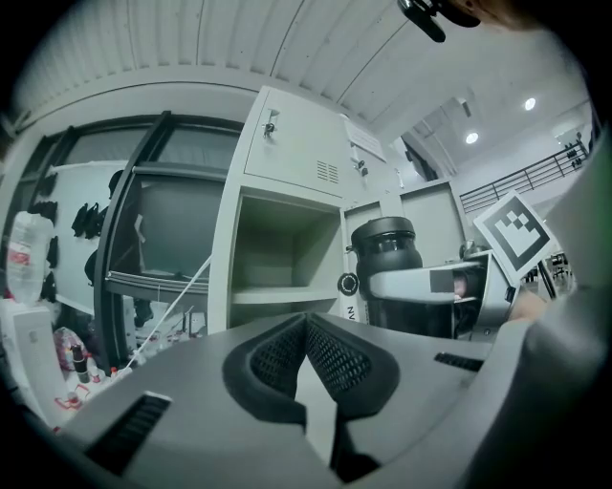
how far away is the spot at pixel (255, 173) from the camera in this shot
I need it in cm. No need to be exact. Digits only. -> 29
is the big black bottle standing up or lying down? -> standing upright
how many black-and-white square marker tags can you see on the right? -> there's one marker tag on the right.
Please tell me the depth of the spot at pixel (418, 166) as seen from the camera. I need it in cm. No need to be exact. Digits only. -> 309
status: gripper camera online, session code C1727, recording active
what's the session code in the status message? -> the session code is C1727.
how far the spot at pixel (203, 204) from the bottle @ (385, 249)
I need it in cm. No need to be exact. Digits only. -> 130
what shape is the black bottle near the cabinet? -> roughly cylindrical
